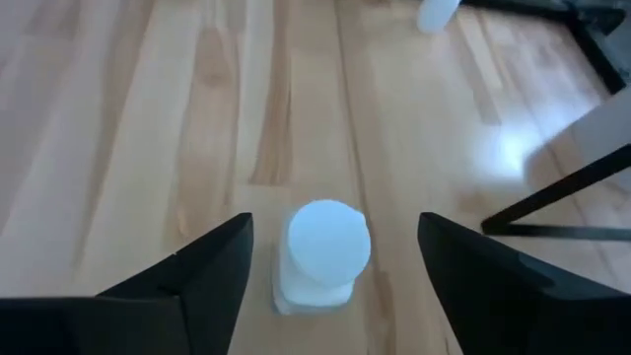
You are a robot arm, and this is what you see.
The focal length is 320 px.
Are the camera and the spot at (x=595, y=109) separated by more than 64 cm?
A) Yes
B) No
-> B
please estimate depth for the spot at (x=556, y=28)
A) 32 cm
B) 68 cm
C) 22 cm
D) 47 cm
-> D
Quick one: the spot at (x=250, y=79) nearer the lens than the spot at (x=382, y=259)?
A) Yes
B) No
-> B
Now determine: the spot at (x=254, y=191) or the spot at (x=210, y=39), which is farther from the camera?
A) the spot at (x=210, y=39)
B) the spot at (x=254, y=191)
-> A
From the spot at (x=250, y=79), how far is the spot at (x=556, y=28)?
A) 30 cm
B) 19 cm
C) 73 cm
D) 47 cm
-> D
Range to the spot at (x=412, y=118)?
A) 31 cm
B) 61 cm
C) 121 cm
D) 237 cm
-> A
